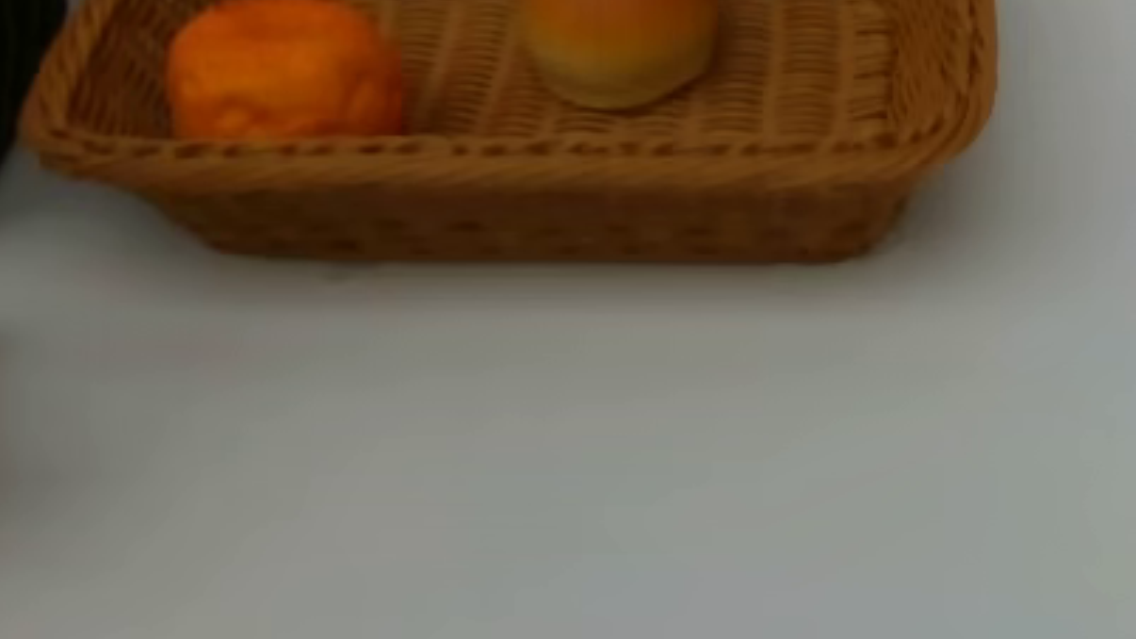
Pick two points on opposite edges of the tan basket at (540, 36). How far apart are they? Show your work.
Physical size ~ 28.8 cm
Endpoints: (63, 36), (993, 36)
Size in pixels = 993 - 63 = 930 px
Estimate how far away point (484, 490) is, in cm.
48.8
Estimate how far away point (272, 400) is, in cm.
51.9
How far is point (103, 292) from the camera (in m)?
0.556
